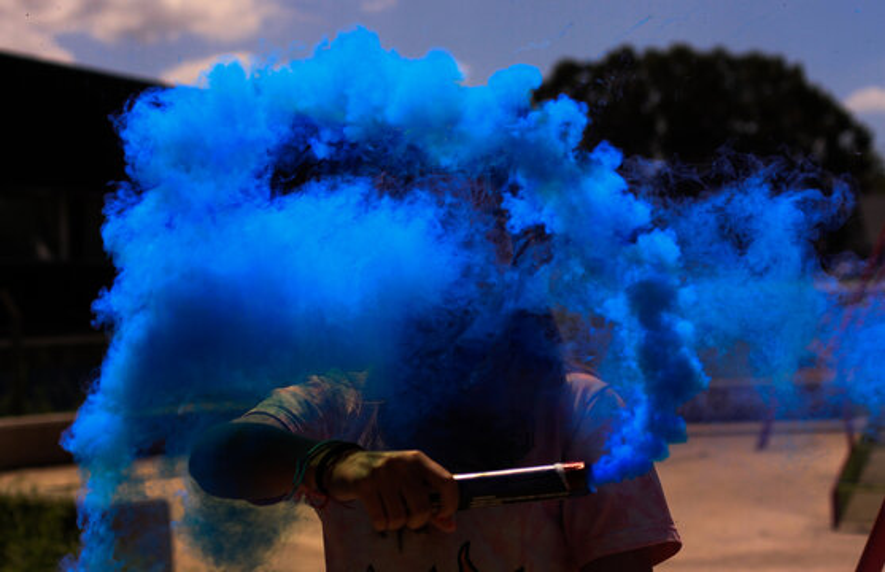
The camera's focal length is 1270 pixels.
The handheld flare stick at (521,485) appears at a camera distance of 107.1cm.
